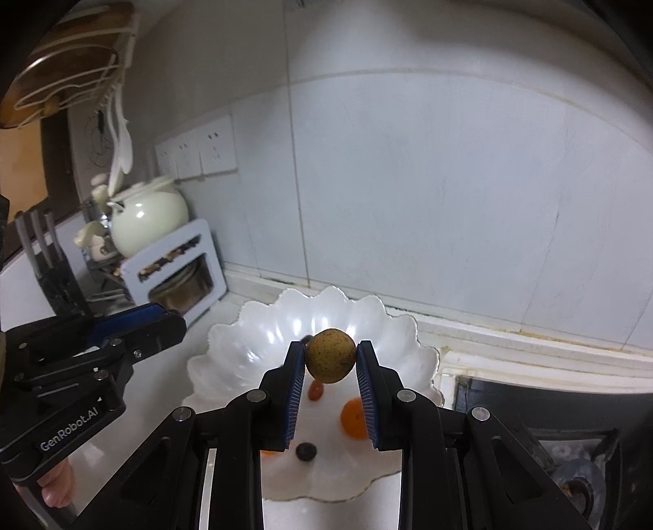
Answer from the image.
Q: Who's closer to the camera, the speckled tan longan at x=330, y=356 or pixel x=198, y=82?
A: the speckled tan longan at x=330, y=356
